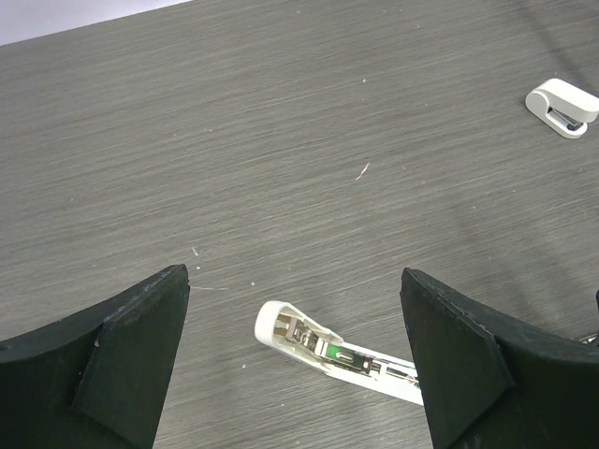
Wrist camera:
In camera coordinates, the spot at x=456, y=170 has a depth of 41.0 cm.
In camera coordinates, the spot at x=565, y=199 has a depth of 38.8 cm.
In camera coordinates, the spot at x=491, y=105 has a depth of 44.2 cm.
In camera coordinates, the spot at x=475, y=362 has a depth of 8.5 cm.
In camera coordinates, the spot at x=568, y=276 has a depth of 35.7 cm.
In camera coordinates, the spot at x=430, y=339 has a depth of 11.4 cm.
